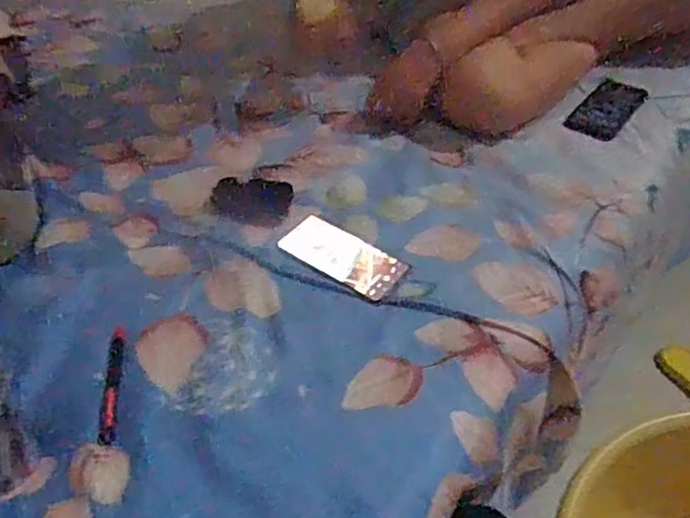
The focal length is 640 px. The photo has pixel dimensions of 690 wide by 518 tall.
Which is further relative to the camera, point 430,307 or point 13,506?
point 430,307

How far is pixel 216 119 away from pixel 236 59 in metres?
0.15

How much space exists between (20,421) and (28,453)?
1.30 inches

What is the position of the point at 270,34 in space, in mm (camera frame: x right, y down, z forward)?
(-128, -388, 1107)

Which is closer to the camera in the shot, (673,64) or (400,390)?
(400,390)

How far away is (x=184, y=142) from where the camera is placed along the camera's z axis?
1.01m

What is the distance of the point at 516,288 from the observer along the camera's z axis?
2.526ft

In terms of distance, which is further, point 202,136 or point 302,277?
point 202,136

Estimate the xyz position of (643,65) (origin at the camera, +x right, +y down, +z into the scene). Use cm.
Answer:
(51.3, -33.3, 110.1)

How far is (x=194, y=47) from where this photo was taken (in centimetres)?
116.9

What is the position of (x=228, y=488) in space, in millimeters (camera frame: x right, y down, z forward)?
(-108, 213, 594)

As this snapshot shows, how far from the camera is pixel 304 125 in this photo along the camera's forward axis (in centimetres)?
102.0

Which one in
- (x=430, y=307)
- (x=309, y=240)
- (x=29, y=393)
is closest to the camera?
(x=29, y=393)

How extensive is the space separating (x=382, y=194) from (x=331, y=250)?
0.432ft

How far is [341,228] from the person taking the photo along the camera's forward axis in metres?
0.85

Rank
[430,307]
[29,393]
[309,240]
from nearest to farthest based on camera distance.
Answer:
[29,393]
[430,307]
[309,240]

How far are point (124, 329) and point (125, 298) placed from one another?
0.161 feet

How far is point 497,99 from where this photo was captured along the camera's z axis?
100.6 centimetres

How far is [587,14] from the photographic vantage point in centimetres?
107.7

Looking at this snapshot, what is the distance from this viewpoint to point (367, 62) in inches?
41.48

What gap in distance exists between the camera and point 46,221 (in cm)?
85.7

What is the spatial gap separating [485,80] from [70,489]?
2.624ft

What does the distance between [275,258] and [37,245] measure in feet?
1.01
